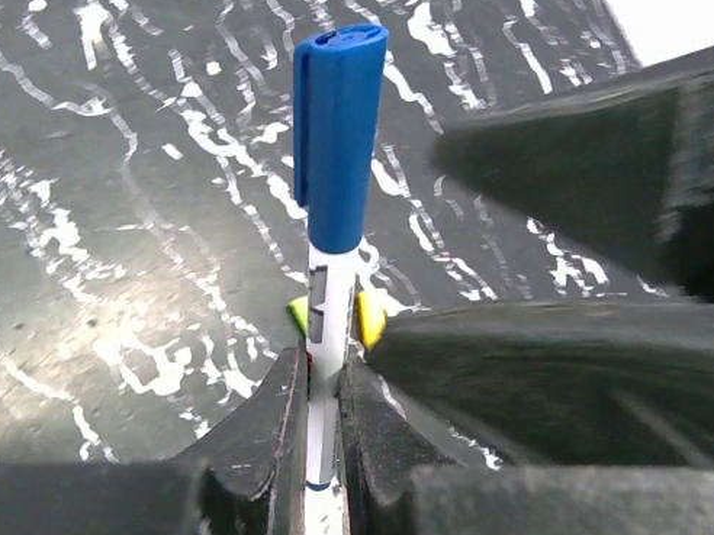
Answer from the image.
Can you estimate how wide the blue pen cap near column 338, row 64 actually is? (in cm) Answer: 1.3 cm
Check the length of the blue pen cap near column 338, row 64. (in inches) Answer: 1.6 in
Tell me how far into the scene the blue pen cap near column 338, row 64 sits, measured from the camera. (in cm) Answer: 8.5 cm
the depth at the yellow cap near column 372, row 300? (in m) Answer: 0.328 m
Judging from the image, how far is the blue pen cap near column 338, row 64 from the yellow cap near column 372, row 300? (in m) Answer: 0.246 m
